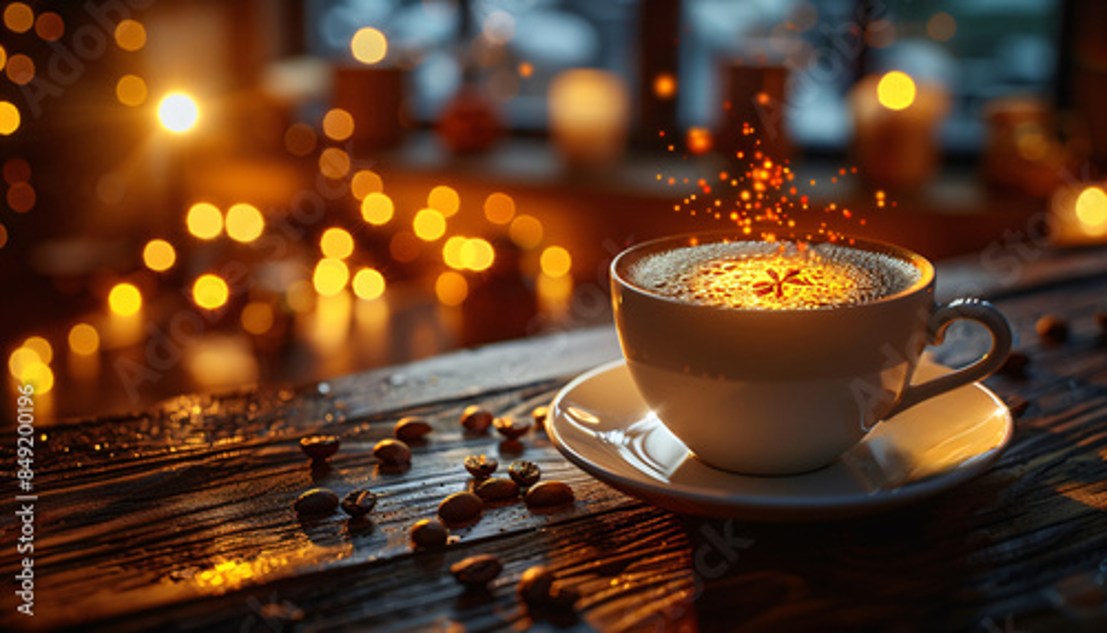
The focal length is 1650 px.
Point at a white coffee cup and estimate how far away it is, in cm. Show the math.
Position in the image: (784, 366)
Endpoints: (629, 366), (1006, 357)
Size in the image = √((1006 − 629)² + (366 − 357)²) = 377 px
Actual size ≈ 11.2 cm
Distance = focal length × actual size ÷ size in the image = 1650 × 11.2 ÷ 377 = 49.0 cm
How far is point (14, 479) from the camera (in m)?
0.535
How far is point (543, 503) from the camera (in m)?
0.510
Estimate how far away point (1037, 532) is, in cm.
48.7
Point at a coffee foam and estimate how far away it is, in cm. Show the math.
Position in the image: (773, 275)
Endpoints: (629, 273), (919, 275)
Size in the image = √((919 − 629)² + (275 − 273)²) = 290 px
Actual size ≈ 9.2 cm
Distance = focal length × actual size ÷ size in the image = 1650 × 9.2 ÷ 290 = 52.3 cm
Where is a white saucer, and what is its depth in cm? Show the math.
Position in the image: (826, 492)
Endpoints: (552, 439), (995, 457)
Size in the image = √((995 − 552)² + (457 − 439)²) = 443 px
Actual size ≈ 13.7 cm
Distance = focal length × actual size ÷ size in the image = 1650 × 13.7 ÷ 443 = 51.0 cm
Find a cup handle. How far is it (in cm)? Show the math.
Position in the image: (970, 370)
Endpoints: (891, 417), (997, 310)
Size in the image = √((997 − 891)² + (417 − 310)²) = 151 px
Actual size ≈ 4.6 cm
Distance = focal length × actual size ÷ size in the image = 1650 × 4.6 ÷ 151 = 50.3 cm
